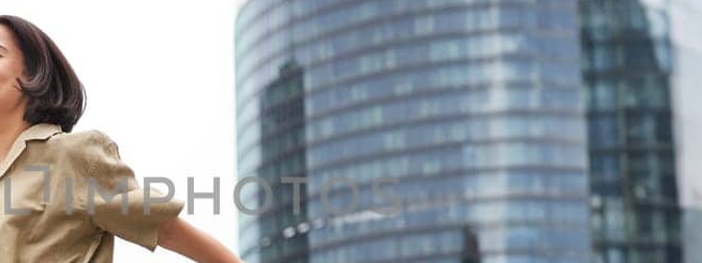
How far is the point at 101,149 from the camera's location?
4.61 metres

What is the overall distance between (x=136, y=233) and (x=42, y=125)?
0.45 metres

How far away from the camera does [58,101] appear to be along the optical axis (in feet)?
16.1

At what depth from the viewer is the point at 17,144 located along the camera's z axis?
469 centimetres

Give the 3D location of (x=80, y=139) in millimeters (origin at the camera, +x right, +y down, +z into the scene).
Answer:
(-671, 19, 4640)

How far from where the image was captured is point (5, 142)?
4.87 metres

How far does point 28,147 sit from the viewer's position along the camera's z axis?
4.71 meters

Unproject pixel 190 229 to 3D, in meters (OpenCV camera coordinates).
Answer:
(-0.40, 0.25, 4.72)

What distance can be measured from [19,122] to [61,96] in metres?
0.13

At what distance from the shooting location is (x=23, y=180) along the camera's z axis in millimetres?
4626

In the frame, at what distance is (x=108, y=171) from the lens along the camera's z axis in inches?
180

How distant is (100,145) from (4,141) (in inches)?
15.3

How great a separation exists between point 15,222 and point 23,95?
451 mm

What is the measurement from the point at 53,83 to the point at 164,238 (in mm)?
540

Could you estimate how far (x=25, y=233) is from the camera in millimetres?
4568

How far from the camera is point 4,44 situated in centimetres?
487

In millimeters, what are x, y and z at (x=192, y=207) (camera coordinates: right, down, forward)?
(-416, 201, 4921)

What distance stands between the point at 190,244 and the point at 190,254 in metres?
0.04
